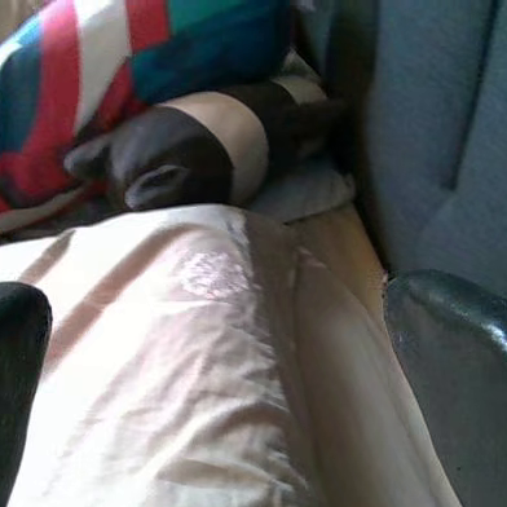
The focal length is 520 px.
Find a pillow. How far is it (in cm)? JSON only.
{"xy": [203, 148], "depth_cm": 54.0}
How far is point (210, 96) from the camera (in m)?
0.58
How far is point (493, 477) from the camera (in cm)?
7.4
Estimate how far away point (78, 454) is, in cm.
32.8
